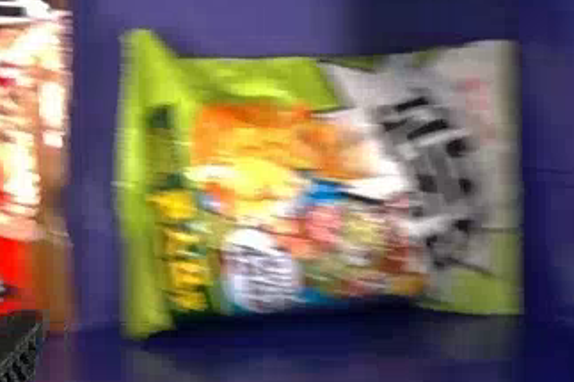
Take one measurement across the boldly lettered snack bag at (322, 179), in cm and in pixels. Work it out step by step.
Real size ≈ 23.1 cm
Endpoints: (116, 184), (515, 176)
Size in the image = √((515 - 116)² + (184 - 176)²) = 399 px
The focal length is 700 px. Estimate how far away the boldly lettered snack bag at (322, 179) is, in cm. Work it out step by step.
Distance from the camera = focal length · real size / size in the image = 700 · 23.1 / 399 = 40.5 cm
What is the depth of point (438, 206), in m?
0.40
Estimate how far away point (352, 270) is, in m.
0.38
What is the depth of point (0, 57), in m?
0.35
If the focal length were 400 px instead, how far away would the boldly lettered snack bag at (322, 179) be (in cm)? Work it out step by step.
Distance from the camera = focal length · real size / size in the image = 400 · 23.1 / 399 = 23.2 cm
